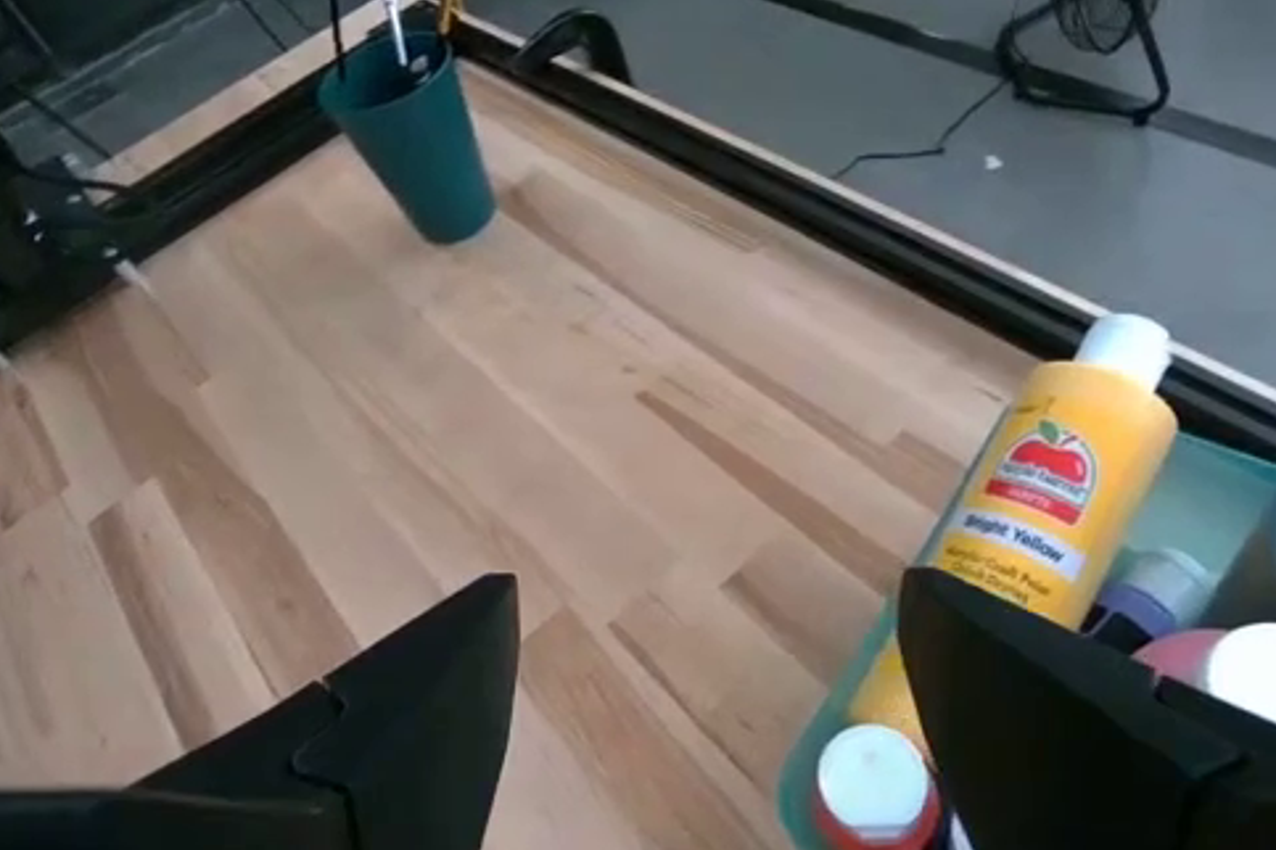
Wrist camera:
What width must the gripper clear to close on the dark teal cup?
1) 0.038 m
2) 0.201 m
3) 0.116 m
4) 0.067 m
4) 0.067 m
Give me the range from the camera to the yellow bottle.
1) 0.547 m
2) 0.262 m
2) 0.262 m
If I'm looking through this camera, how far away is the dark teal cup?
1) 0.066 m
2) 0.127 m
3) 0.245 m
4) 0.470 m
4) 0.470 m
